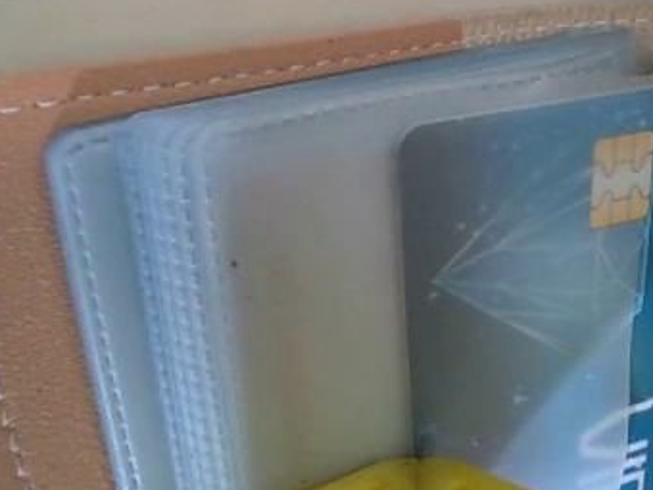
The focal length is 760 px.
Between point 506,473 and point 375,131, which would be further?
point 506,473

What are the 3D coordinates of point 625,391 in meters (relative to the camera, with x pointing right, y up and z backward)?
(0.042, -0.021, -0.103)

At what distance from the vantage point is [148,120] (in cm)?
7.2

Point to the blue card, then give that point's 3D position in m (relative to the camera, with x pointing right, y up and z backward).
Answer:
(598, 316), at (0.036, -0.009, -0.097)

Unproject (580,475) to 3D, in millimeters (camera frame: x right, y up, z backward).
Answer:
(36, -33, -106)

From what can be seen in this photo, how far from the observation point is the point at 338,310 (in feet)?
0.276

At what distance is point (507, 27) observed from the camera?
93 millimetres

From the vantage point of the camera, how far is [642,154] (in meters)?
0.090

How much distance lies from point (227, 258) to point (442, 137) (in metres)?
0.027

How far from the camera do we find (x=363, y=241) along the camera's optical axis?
83 mm

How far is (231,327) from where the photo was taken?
7.8 centimetres

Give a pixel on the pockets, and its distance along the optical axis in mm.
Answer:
[252, 316], 79 mm

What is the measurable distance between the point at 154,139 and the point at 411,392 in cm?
4.4

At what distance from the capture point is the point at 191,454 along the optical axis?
3.33 inches

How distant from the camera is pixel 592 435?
10.4 cm

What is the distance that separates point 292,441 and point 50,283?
31 mm

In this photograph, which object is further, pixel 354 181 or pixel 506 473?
pixel 506 473
